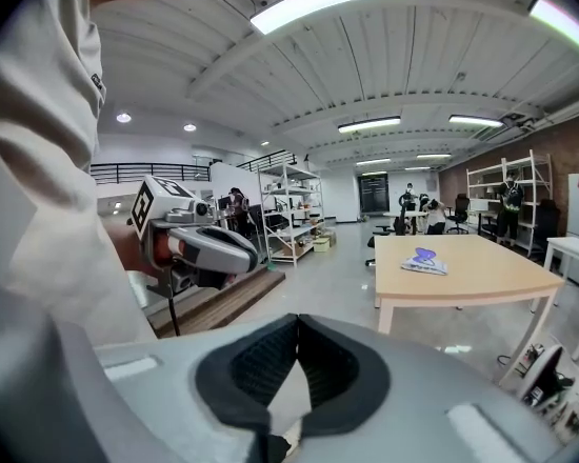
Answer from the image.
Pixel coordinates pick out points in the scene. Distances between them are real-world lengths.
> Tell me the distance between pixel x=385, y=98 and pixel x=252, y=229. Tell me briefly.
About 15.1 ft, straight-line.
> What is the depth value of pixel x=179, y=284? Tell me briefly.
About 0.6 ft from the camera.
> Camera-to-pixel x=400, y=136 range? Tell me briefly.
The depth is 11.5 ft.
